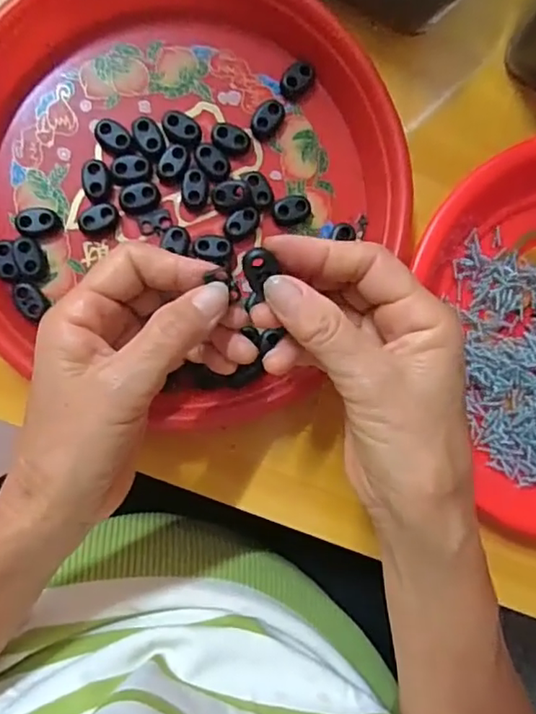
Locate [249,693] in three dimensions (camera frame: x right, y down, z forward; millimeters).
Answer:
(-10, 171, 287)

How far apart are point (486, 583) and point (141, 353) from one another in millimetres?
181

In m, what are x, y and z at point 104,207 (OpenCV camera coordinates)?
(-0.087, -0.080, 0.307)

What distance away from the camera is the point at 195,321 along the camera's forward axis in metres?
0.23

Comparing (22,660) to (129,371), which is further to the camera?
(22,660)

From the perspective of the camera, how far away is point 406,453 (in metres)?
0.23

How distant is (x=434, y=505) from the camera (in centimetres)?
22.9

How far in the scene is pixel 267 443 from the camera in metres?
0.33

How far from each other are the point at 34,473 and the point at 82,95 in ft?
0.68

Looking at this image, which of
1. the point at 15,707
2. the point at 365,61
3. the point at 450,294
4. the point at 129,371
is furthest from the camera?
the point at 450,294

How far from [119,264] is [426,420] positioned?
14.1 cm

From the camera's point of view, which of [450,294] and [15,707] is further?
[450,294]

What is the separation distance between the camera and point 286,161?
0.33m

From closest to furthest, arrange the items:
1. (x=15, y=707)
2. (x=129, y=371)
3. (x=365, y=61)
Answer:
(x=129, y=371) → (x=15, y=707) → (x=365, y=61)

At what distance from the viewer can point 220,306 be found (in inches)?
9.51

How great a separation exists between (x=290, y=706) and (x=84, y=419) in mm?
192

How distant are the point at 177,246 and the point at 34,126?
0.10 meters

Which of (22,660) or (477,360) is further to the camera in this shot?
(477,360)

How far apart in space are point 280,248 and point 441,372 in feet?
0.27

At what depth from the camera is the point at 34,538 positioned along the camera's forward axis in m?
0.22

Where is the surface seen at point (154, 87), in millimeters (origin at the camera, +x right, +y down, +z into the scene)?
(-63, -149, 320)

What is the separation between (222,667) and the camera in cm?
28.7

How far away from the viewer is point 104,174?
30.6cm
